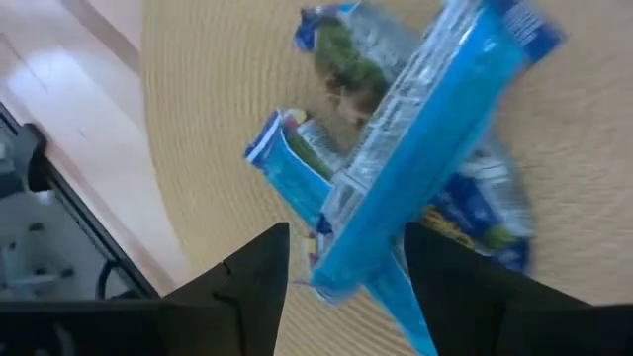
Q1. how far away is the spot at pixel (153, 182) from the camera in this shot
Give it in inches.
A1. about 8.5 in

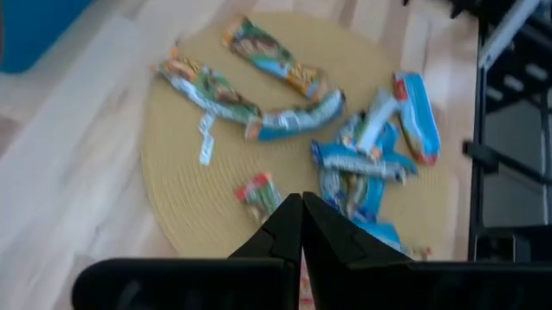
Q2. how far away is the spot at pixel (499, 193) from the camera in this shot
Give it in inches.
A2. about 61.6 in

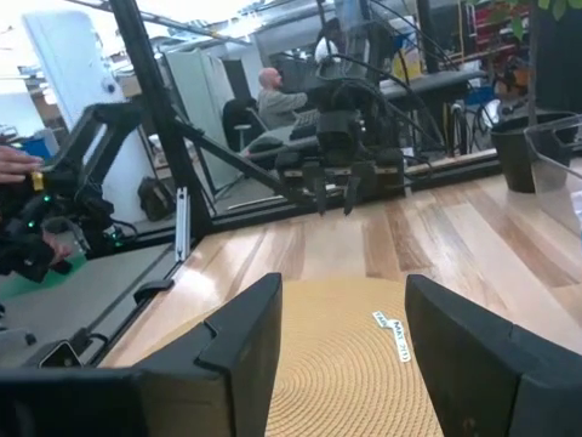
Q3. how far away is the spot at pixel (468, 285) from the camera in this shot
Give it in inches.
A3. about 16.2 in

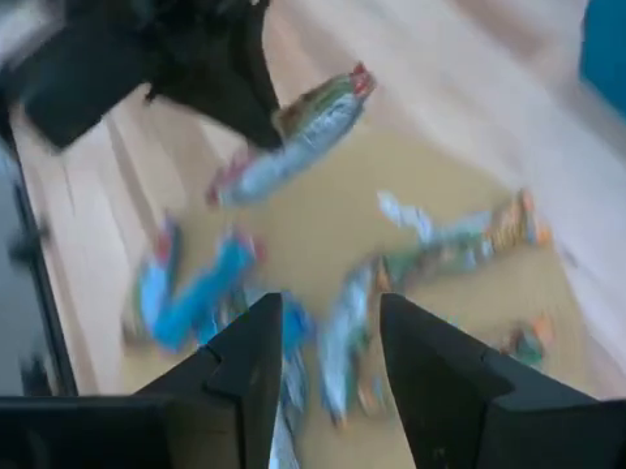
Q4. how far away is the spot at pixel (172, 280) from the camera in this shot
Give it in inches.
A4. about 15.2 in

